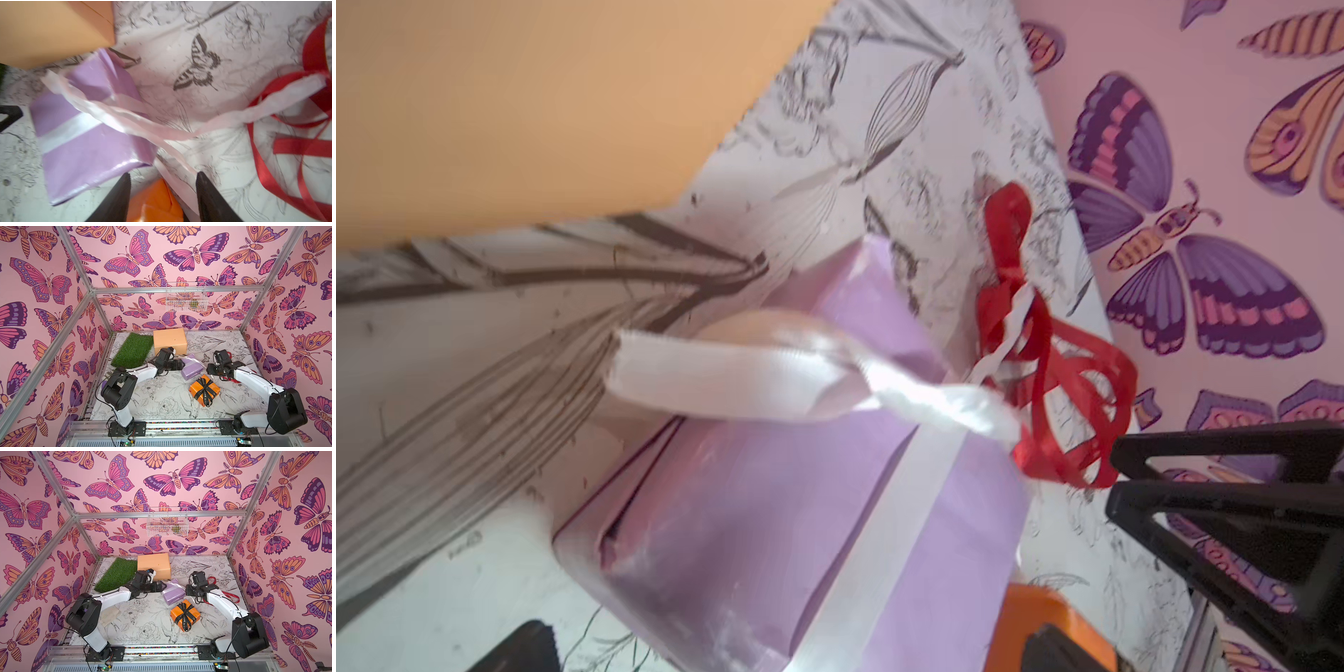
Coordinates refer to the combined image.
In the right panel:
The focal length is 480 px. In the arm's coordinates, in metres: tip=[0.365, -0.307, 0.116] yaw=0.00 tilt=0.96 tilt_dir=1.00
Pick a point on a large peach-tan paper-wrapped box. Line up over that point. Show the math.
Large peach-tan paper-wrapped box: pixel (392, 109)
Where the gripper would land: (731, 632)
Gap right in the picture ≈ -0.082 m
Gap up in the picture ≈ 0.099 m
Picture right, in the arm's axes = (cos(yaw), sin(yaw)) = (cos(0.00), sin(0.00)) = (1.000, 0.000)
Picture up, in the arm's axes = (-sin(yaw), cos(yaw)) = (0.000, 1.000)
Move = gap right * picture right + gap up * picture up = -0.082 * (1.000, 0.000) + 0.099 * (0.000, 1.000) = (-0.082, 0.099) m
New position = tip + move = (0.365, -0.307) + (-0.082, 0.099) = (0.283, -0.208) m
Distance to move = sqrt((-0.082)^2 + 0.099^2) = 0.129 m
Lined up already (within 0.02 m)? 0.129 >= 0.02, so no
